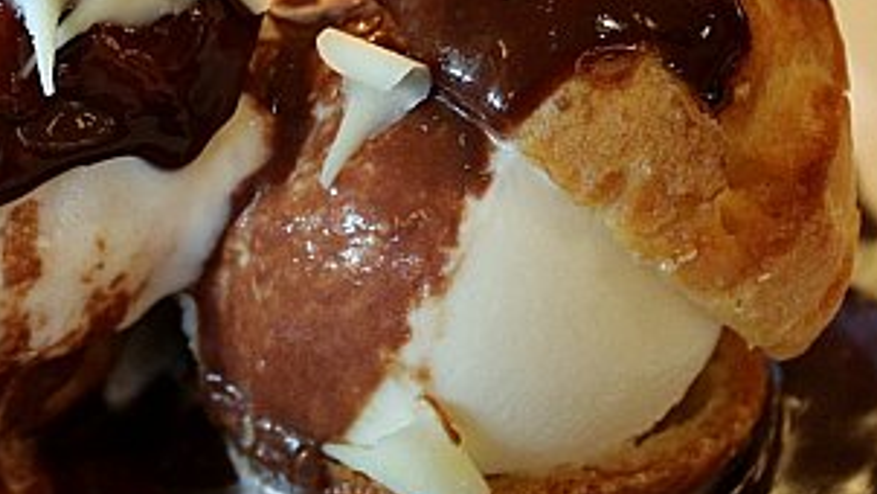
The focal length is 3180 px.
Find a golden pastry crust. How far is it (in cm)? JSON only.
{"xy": [544, 492], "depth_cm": 27.1}
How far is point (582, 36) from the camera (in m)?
0.256
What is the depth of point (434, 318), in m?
0.264
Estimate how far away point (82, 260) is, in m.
0.269
